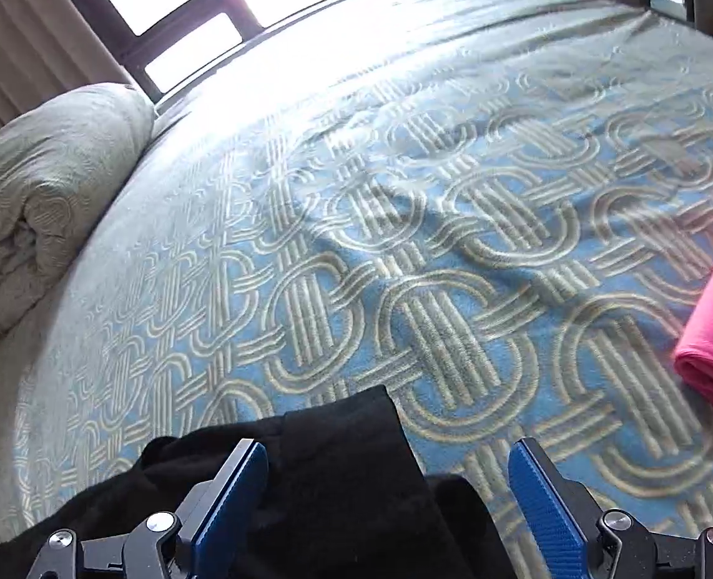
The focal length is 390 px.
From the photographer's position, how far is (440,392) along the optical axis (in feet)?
0.542

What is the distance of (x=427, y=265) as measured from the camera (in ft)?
0.693

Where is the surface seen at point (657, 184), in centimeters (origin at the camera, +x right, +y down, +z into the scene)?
(17.8, -7.1, 17.5)

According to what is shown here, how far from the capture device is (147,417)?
255mm

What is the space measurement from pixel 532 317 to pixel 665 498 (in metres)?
0.102

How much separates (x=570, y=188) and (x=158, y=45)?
8.251 feet

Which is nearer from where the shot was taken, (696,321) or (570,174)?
(696,321)

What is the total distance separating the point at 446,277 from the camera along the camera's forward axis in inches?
7.93

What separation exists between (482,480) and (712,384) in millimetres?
106

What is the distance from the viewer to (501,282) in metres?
0.184

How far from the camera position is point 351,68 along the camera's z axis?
1.603 feet

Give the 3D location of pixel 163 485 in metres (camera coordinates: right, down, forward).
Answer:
(-0.102, 0.096, 0.161)

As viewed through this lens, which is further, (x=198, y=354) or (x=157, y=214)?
(x=157, y=214)

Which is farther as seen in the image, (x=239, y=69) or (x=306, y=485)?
(x=239, y=69)

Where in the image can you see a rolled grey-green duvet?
(30, 197)

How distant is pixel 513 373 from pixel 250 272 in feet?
0.674

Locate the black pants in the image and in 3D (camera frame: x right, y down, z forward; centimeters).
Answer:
[349, 528], at (-0.4, 8.2, 11.5)

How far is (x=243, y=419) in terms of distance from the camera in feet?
0.682

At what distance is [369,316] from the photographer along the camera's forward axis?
20.8 centimetres
